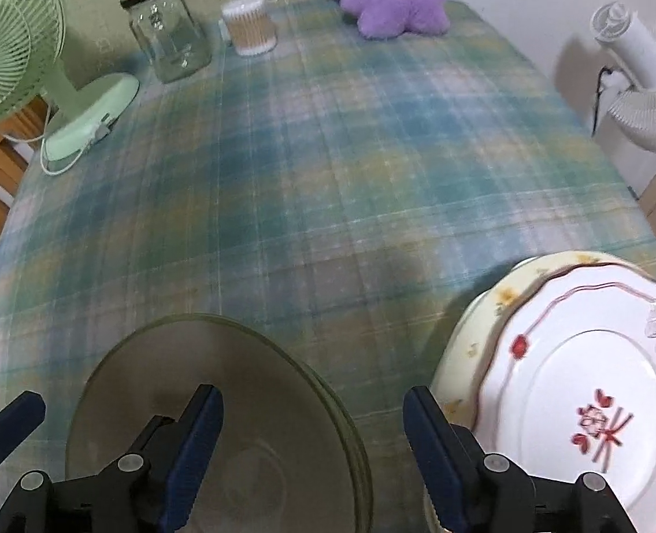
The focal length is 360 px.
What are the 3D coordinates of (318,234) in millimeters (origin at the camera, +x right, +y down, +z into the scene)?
(-6, -22, 250)

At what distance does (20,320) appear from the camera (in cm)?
25.7

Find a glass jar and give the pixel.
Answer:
(167, 36)

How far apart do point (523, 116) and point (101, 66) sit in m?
0.619

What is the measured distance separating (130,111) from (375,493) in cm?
48.3

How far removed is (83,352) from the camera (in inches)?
9.12

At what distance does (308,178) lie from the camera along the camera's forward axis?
0.906 feet

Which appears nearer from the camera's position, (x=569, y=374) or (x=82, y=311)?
(x=569, y=374)

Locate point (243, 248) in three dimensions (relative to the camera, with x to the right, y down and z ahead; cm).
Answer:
(-6.1, -1.4, 25.3)

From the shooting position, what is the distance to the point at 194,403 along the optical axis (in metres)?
0.095

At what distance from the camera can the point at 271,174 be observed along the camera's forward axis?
0.283 metres

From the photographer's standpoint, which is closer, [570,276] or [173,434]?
[173,434]

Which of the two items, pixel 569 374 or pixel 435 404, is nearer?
pixel 435 404

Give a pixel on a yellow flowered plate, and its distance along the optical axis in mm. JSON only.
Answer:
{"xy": [494, 304], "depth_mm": 169}

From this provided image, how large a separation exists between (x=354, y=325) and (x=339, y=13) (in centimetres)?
45.7

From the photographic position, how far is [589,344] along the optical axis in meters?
0.161

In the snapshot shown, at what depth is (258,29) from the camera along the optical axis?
1.184 feet

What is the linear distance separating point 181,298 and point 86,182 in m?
0.224

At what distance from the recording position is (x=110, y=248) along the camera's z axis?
0.275m
